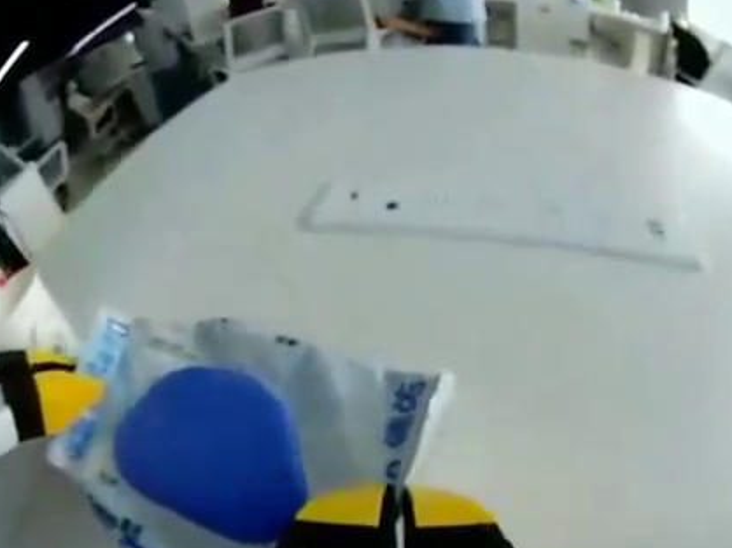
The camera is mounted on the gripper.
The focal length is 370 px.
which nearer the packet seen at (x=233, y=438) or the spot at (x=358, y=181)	the packet seen at (x=233, y=438)
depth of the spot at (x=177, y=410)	15.3 centimetres
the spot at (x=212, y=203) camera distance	32.2 centimetres
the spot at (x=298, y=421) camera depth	14.5 centimetres
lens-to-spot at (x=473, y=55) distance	57.0 centimetres
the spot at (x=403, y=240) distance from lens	23.7 centimetres
